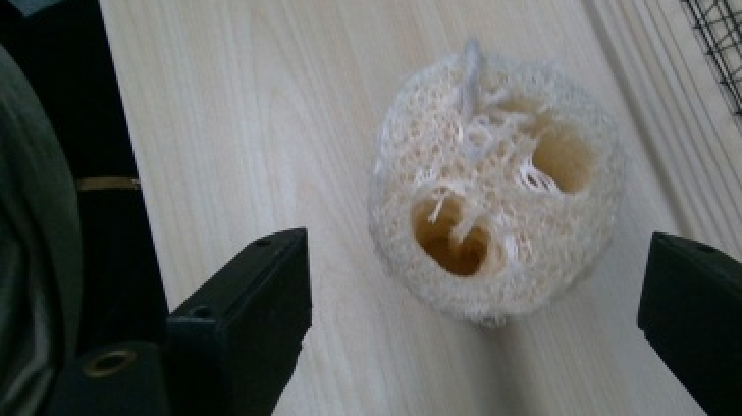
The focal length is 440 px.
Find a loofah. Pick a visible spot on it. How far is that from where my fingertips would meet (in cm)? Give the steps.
Where the fingertips would meet: pixel (466, 245), depth ≈ 11.2 cm
Loofah: pixel (496, 219), depth ≈ 10.4 cm
Forward = object depth - fingertip depth = 10.4 - 11.2 = -0.8 cm
Right of the fingertips ≈ 0.6 cm
Down from the fingertips ≈ -0.7 cm
Distance = √(forward² + right² + down²) = √((-0.8)² + 0.6² + (-0.7)²) = 1.2 cm
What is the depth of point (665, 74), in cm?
18.1
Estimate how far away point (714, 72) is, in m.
0.180
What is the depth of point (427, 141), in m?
0.101
